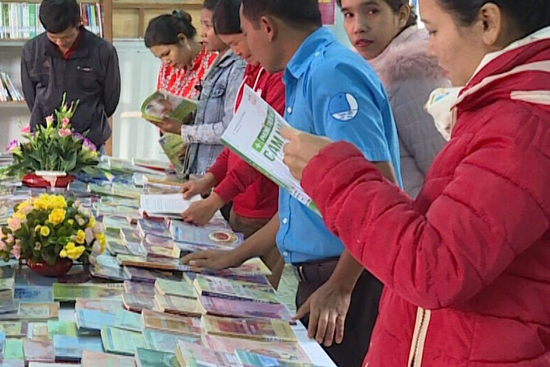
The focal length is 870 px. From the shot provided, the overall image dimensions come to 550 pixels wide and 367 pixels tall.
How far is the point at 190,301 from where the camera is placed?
2121 mm

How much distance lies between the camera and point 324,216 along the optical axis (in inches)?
49.8

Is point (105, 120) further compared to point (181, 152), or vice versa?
point (105, 120)

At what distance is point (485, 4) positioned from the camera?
1221 mm

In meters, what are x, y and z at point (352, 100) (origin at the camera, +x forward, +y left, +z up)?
(1.94, -0.17, 0.18)

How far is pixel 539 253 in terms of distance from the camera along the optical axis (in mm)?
1207

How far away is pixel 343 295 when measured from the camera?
6.43ft

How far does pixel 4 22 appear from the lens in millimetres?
6188

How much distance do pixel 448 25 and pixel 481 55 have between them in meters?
0.06

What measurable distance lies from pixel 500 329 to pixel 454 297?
0.14 m

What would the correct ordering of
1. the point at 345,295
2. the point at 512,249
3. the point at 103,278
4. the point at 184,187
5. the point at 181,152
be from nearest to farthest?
the point at 512,249 < the point at 345,295 < the point at 103,278 < the point at 184,187 < the point at 181,152

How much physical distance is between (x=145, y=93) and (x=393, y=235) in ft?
19.3

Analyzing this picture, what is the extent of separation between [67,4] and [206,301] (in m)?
2.97

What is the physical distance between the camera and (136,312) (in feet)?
6.69

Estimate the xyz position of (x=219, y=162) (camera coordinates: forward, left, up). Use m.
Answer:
(3.37, 0.22, 0.08)

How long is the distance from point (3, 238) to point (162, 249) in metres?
0.49

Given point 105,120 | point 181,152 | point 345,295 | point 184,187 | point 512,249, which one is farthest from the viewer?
point 105,120

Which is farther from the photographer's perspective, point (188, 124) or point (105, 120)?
point (105, 120)

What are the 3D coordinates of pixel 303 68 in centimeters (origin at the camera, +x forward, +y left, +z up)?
(215, -7, 28)

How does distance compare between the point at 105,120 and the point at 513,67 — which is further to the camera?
the point at 105,120

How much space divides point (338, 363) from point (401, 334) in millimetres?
952

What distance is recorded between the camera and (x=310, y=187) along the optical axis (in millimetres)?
1281

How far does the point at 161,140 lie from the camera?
458 centimetres
